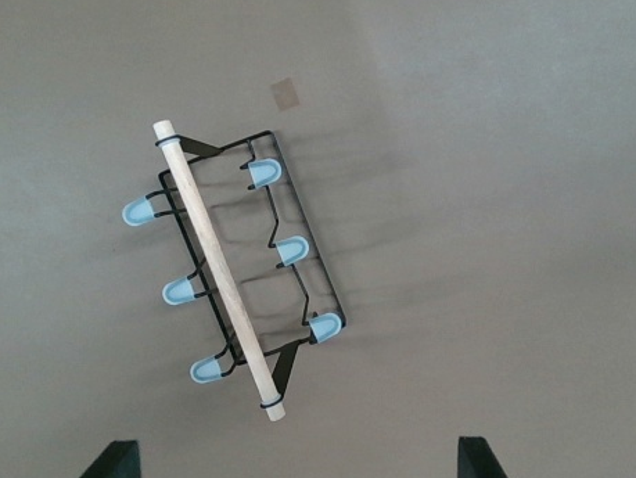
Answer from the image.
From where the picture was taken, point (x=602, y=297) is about 57.9 centimeters away.
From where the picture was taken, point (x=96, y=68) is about 57.5 centimeters away.
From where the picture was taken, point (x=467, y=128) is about 56.6 centimeters away.
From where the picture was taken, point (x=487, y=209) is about 57.4 centimeters away.
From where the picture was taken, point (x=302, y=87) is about 56.8 centimeters away.
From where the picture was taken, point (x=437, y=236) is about 58.0 centimeters away.
